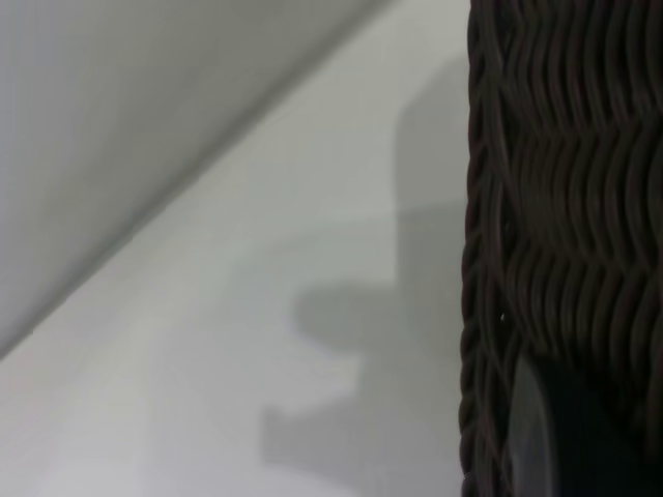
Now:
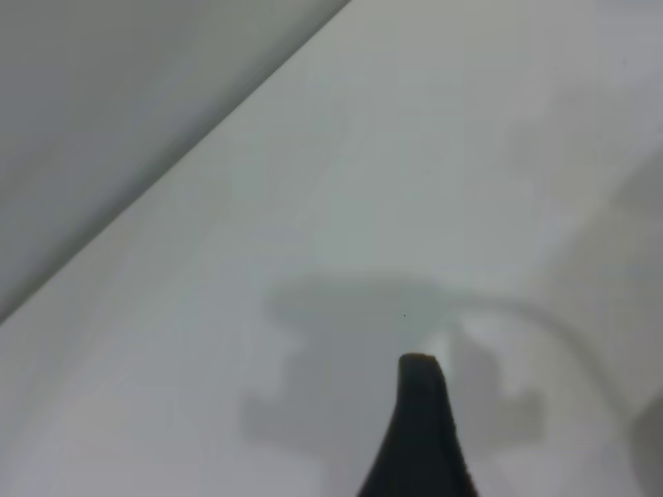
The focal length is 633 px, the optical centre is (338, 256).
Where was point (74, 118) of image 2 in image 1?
[71, 141]
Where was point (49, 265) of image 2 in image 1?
[52, 300]
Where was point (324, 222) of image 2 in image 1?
[347, 247]
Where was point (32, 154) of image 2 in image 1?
[27, 182]
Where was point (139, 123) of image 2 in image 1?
[144, 145]
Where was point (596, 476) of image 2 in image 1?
out of view
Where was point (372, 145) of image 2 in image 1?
[399, 161]
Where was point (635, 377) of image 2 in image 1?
out of view
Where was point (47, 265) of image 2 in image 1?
[49, 300]
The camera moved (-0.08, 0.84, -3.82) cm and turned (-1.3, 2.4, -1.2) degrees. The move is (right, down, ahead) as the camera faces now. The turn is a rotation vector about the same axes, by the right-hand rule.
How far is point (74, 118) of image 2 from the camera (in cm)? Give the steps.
Same point in image 1: (71, 141)
Lens distortion: small
Corrected for the turn = (71, 141) rotated by (1.3, -2.4, 1.2) degrees = (41, 118)
Shift in x = 41 - 74 = -33 px
Pixels from centre = 41 - 338 = -297 px
Depth = (focal length * move right - pixels from centre * move ahead) / shift = (633 * (-0.08) - (-297) * (-3.82)) / (-33) = (-50.64 - 1134.54) / (-33) = -1185.18 / (-33) = 35.9 cm
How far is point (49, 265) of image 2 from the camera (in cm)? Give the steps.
Same point in image 1: (52, 300)
Lens distortion: small
Corrected for the turn = (52, 300) rotated by (1.3, -2.4, 1.2) degrees = (19, 280)
Shift in x = 19 - 49 = -30 px
Pixels from centre = 19 - 338 = -319 px
Depth = (focal length * move right - pixels from centre * move ahead) / shift = (633 * (-0.08) - (-319) * (-3.82)) / (-30) = (-50.64 - 1218.58) / (-30) = -1269.22 / (-30) = 42.3 cm
